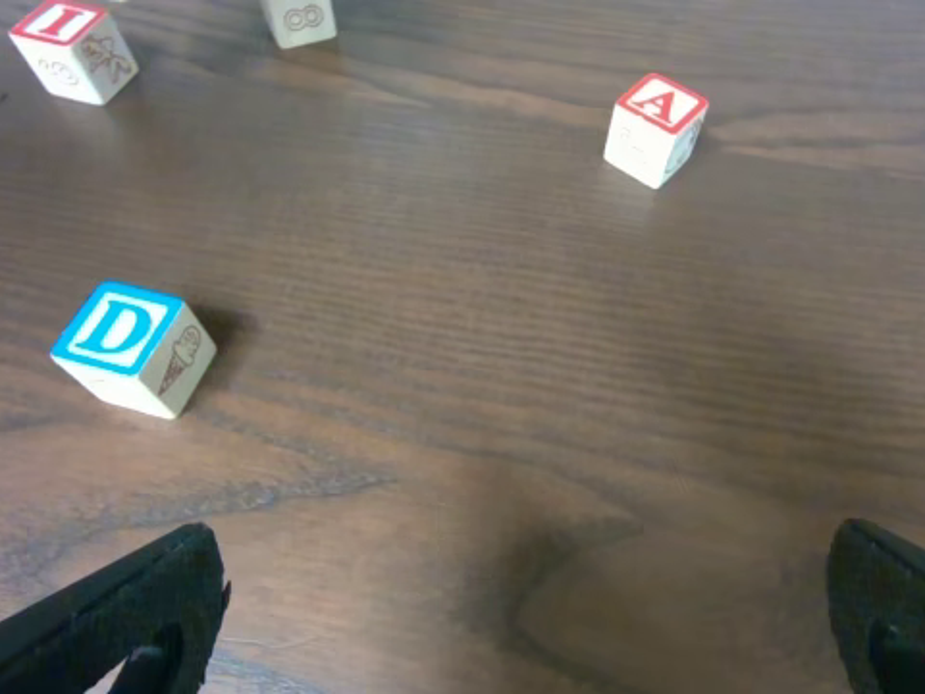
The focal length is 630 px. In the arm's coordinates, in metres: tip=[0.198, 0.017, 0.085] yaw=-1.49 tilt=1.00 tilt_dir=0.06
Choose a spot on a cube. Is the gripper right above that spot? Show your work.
Cube: pixel (137, 349)
Going straight down, the gripper lands at: (502, 655)
Error right in the picture ≈ -0.113 m
Error up in the picture ≈ 0.077 m
Picture right, in the arm's axes = (cos(yaw), sin(yaw)) = (cos(-1.49), sin(-1.49)) = (0.081, -0.997)
Picture up, in the arm's axes = (-sin(yaw), cos(yaw)) = (0.997, 0.081)
Move = error right * picture right + error up * picture up = -0.113 * (0.081, -0.997) + 0.077 * (0.997, 0.081) = (0.068, 0.119) m
New position = tip + move = (0.198, 0.017) + (0.068, 0.119) = (0.266, 0.136) m
Distance to move = sqrt(0.068^2 + 0.119^2) = 0.137 m
Lined up (within 0.02 m)? 0.137 >= 0.02, so no
